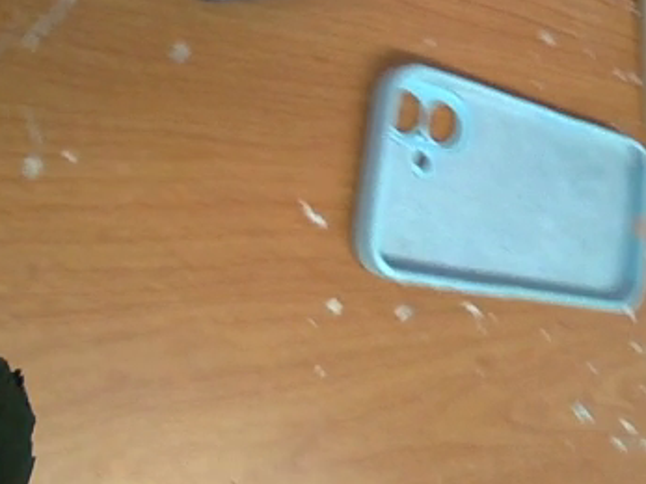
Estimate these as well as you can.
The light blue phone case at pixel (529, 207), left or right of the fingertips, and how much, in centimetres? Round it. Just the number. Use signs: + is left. -7
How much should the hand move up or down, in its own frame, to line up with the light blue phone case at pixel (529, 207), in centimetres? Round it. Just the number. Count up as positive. -8
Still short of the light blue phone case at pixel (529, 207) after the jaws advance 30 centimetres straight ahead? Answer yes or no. no
